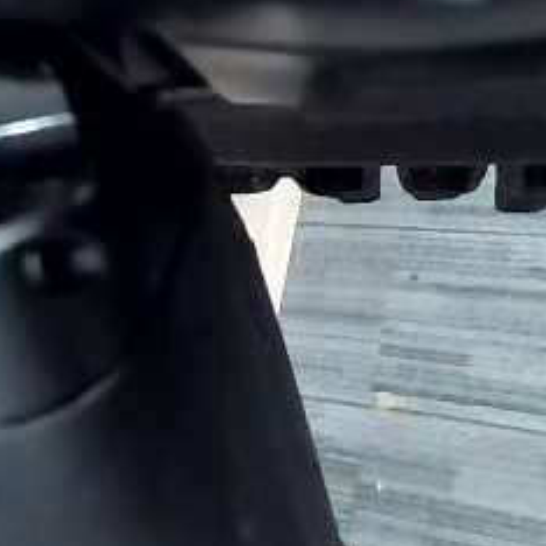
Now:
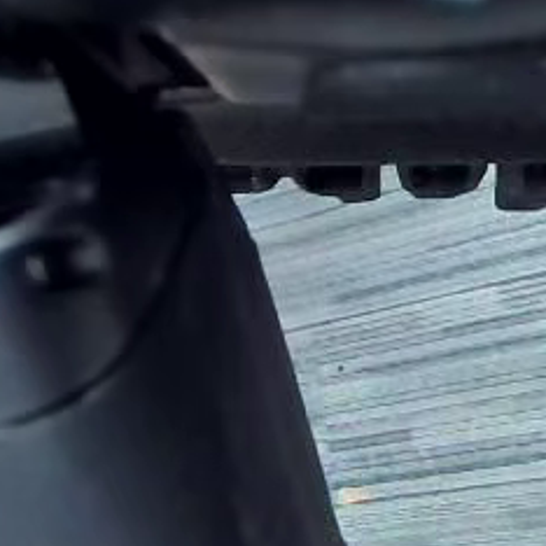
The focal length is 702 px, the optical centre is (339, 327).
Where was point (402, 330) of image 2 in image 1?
[485, 257]
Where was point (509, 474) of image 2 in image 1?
out of view
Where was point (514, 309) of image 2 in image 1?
out of view
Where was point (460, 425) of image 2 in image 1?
[519, 366]
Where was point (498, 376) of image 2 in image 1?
out of view
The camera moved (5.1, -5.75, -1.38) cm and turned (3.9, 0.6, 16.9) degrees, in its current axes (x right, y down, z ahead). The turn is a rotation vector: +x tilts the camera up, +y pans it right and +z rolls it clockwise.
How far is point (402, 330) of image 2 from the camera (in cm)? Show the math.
Match in image 1: (485, 257)
Lens distortion: small
With the camera's turn undone = (485, 257) rotated by (-3.9, -0.6, -16.9) degrees = (457, 266)
Parallax in y = 266 − 330 = -64 px
Pixels from centre = 266 − 327 = -61 px
Depth = (focal length × move down − pixels from centre × move ahead) ÷ parallax = (702 × (-5.75) − (-61) × (-1.38)) ÷ (-64) = (-4036.5 − 84.18) ÷ (-64) = -4120.68 ÷ (-64) = 64.4 cm
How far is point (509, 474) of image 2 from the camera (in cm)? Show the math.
Match in image 1: out of view, so can't triangulate
Depth ≈ 59.1 cm
